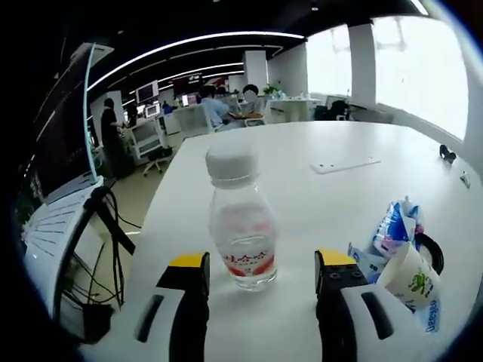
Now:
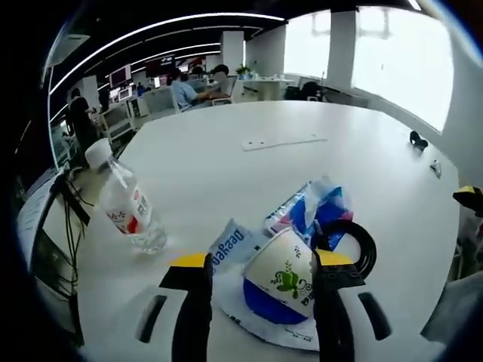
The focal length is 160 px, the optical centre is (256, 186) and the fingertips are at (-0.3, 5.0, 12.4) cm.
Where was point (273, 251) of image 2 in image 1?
[409, 264]
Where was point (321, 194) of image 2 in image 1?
[406, 214]
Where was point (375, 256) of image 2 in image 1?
[443, 260]
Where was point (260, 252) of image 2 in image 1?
[397, 267]
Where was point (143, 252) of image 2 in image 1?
[241, 289]
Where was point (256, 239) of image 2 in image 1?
[369, 259]
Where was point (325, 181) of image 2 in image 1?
[407, 201]
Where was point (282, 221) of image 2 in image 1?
[385, 240]
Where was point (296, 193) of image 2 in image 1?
[386, 214]
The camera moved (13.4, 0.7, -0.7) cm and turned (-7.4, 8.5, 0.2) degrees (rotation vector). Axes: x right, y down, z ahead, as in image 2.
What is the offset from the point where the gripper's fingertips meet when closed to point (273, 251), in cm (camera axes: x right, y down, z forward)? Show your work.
Same point in image 1: (409, 264)
Lens distortion: too large to triangulate
Depth by eye ≈ 13.6 cm
Right of the camera ≈ 1.5 cm
Down from the camera ≈ 5.9 cm
From the fingertips = (right, down, depth) − fingertips = (1.5, 5.9, 13.6) − (-0.3, 5.0, 12.4) = (1.8, 0.9, 1.2) cm
Between the fingers? maybe
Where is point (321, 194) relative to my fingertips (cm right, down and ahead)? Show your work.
Same point in image 1: (406, 214)
Lens distortion: too large to triangulate
Depth by eye ≈ 24.1 cm
Right of the camera ≈ 10.4 cm
Down from the camera ≈ 1.4 cm
From the fingertips = (right, down, depth) − fingertips = (10.4, 1.4, 24.1) − (-0.3, 5.0, 12.4) = (10.7, -3.6, 11.7) cm
Between the fingers? no
